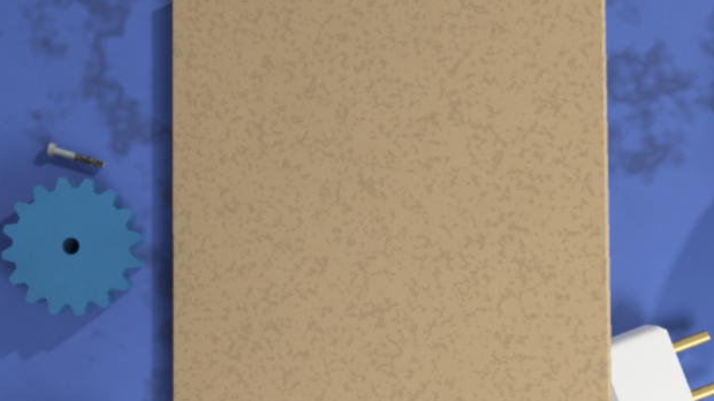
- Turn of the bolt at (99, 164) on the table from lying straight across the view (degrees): 16 deg
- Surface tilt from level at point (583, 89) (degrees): 21 deg
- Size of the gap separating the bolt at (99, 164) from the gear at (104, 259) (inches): 0.2 inches
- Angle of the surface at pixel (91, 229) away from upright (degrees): 90 deg
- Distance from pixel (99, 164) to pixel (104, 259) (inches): 1.6 inches
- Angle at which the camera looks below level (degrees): 83 deg
